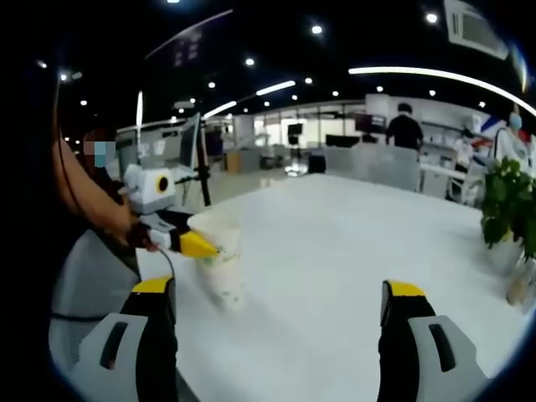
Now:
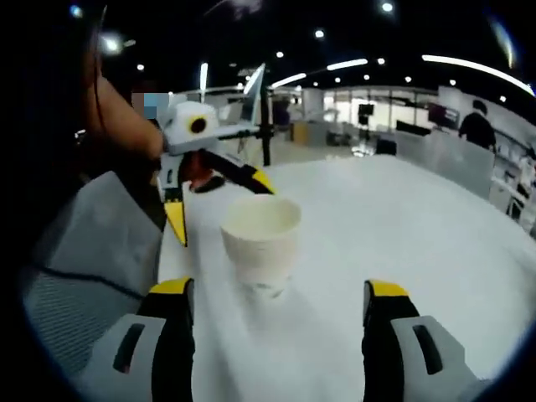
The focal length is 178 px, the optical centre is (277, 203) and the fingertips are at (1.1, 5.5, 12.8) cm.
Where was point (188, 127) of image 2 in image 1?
[155, 187]
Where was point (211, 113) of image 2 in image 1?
[169, 172]
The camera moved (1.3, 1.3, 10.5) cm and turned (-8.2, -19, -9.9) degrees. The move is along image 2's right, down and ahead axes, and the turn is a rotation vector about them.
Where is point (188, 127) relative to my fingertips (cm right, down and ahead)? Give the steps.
Match in image 1: (155, 187)
Lens distortion: too large to triangulate
Depth by eye ≈ 18.6 cm
Right of the camera ≈ -11.0 cm
Down from the camera ≈ -9.4 cm
Offset = (right, down, depth) - fingertips = (-11.0, -9.4, 18.6) - (1.1, 5.5, 12.8) = (-12.1, -14.9, 5.8) cm
Between the fingers? no
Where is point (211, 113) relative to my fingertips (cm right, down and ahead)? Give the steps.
Match in image 1: (169, 172)
Lens distortion: too large to triangulate
Depth by eye ≈ 19.4 cm
Right of the camera ≈ -8.3 cm
Down from the camera ≈ -11.5 cm
Offset = (right, down, depth) - fingertips = (-8.3, -11.5, 19.4) - (1.1, 5.5, 12.8) = (-9.4, -17.0, 6.6) cm
Between the fingers? no
